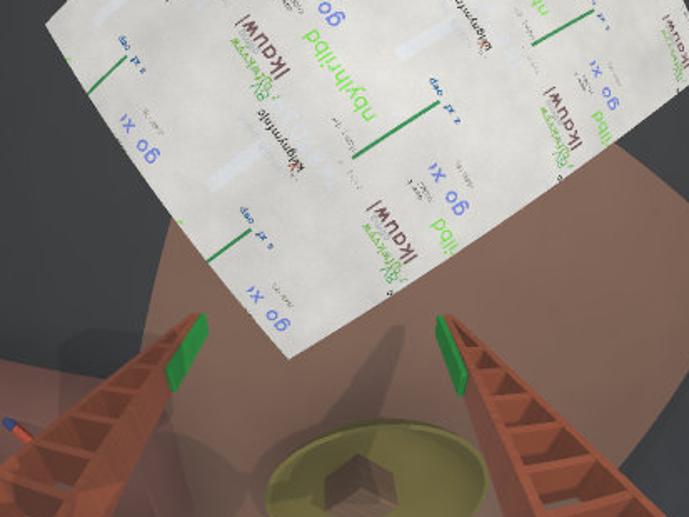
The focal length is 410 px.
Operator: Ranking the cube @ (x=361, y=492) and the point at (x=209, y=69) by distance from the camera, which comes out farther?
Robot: cube @ (x=361, y=492)
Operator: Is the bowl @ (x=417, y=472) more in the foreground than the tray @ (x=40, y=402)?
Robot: no
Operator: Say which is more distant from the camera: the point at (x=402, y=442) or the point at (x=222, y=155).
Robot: point at (x=402, y=442)
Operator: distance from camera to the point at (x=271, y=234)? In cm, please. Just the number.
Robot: 17.9
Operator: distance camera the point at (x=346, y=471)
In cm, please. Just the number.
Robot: 21.1
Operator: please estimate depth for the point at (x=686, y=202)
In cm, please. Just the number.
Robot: 18.3
